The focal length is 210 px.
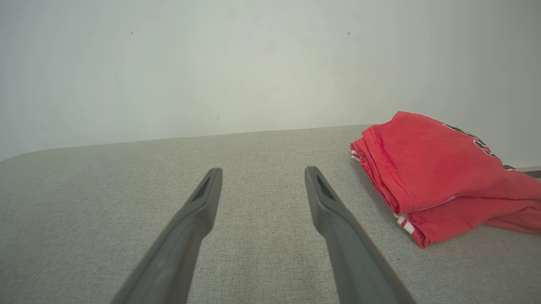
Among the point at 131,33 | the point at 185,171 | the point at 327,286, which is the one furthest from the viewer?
the point at 131,33

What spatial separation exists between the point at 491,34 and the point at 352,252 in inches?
33.60

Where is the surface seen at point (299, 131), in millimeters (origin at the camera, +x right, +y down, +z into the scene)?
(65, -84, 475)

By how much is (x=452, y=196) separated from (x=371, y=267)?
0.200 metres

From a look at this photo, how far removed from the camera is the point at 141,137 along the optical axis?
0.650 m

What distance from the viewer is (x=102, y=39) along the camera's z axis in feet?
1.699

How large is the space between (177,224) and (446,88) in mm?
819

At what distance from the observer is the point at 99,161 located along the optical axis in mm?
380

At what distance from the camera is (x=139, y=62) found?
54.9cm

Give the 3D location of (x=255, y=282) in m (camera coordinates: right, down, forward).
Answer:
(-0.014, 0.103, 0.184)

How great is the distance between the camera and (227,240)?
21.8 centimetres

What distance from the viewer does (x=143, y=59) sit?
54.5cm

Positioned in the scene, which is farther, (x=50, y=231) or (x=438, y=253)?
(x=50, y=231)

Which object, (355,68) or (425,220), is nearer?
(425,220)

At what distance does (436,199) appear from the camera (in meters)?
0.195

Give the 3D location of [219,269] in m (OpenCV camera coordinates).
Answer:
(-0.049, 0.096, 0.195)

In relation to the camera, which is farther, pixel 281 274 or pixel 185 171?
pixel 185 171

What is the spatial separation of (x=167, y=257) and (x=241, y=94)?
23.31 inches

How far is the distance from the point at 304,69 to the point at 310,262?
528 millimetres

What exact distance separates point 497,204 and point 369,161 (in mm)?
132

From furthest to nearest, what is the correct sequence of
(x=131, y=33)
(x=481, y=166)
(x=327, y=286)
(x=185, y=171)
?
(x=131, y=33) > (x=185, y=171) > (x=481, y=166) > (x=327, y=286)

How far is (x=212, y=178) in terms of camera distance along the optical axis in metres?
0.097

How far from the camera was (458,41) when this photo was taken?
0.545 metres
